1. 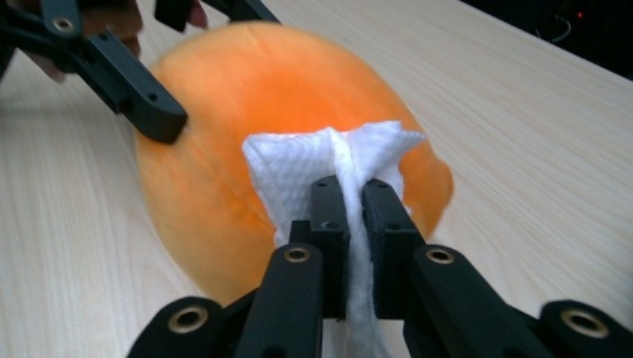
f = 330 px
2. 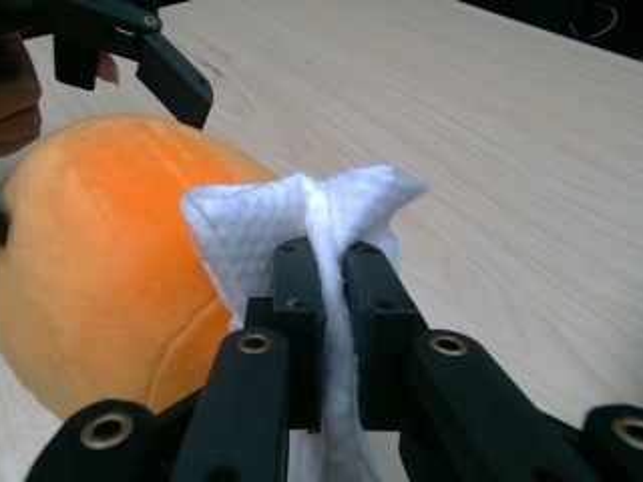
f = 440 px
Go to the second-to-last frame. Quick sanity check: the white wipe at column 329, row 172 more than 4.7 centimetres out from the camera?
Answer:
yes
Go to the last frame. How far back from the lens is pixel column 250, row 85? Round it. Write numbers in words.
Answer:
thirty-eight centimetres
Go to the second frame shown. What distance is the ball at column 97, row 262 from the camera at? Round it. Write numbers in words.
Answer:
ten centimetres
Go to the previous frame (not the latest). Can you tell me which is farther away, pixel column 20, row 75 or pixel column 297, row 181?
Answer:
pixel column 20, row 75
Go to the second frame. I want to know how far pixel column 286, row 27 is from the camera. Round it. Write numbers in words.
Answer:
forty-eight centimetres
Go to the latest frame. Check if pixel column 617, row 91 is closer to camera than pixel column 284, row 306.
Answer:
no
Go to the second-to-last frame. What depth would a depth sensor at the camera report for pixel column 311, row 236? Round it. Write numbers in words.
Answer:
seven centimetres
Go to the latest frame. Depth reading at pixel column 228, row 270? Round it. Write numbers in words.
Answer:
ten centimetres
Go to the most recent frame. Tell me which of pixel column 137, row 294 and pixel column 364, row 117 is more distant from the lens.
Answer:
pixel column 364, row 117
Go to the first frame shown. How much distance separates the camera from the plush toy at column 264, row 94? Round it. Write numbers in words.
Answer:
eleven centimetres
